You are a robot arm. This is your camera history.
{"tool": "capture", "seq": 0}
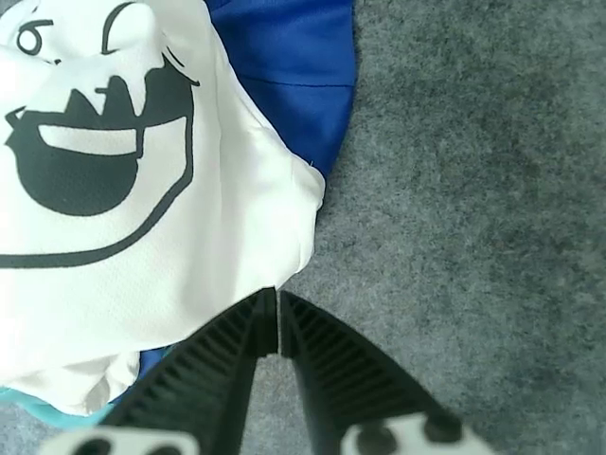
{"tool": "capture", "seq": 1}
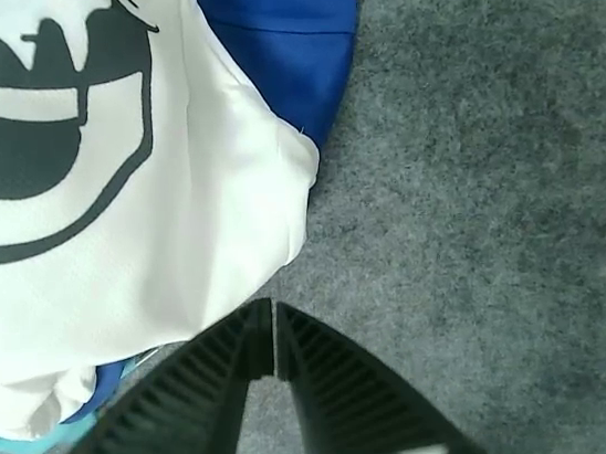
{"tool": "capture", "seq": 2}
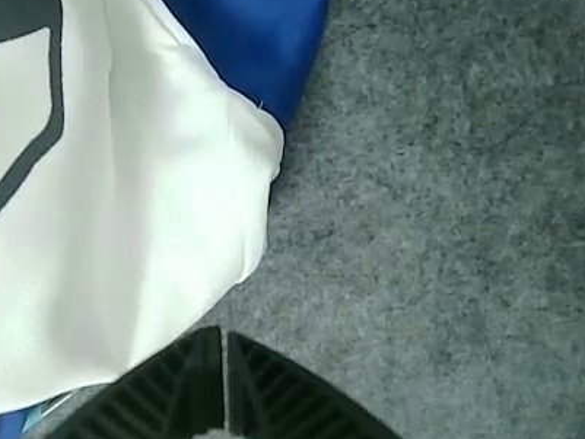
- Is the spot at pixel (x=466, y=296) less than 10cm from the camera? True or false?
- false
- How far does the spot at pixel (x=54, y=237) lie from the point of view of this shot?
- 15.2cm
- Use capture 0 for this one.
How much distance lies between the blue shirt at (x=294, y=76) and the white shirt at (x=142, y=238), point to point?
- 12.7cm
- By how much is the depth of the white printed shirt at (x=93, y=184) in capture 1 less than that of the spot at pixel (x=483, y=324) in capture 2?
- 10.2cm
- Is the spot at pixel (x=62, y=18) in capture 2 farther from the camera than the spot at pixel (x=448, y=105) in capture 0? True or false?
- false
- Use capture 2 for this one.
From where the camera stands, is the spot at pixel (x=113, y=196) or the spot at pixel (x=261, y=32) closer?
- the spot at pixel (x=113, y=196)
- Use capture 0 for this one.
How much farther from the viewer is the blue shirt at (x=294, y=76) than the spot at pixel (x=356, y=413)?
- 14.8cm
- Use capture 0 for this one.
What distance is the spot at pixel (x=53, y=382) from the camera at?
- 18.8cm
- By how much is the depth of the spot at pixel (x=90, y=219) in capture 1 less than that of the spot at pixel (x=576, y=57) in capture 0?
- 8.4cm
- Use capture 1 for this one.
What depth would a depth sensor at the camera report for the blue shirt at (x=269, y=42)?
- 21.9cm
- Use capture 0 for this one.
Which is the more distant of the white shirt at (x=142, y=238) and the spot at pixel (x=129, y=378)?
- the spot at pixel (x=129, y=378)
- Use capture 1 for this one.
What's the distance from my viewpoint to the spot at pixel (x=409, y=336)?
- 25.0cm
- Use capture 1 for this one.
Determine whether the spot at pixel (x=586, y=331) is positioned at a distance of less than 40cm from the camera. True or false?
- true
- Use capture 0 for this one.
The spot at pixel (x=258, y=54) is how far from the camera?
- 23.2cm
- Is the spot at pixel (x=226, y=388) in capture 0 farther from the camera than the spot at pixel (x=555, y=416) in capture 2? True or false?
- false
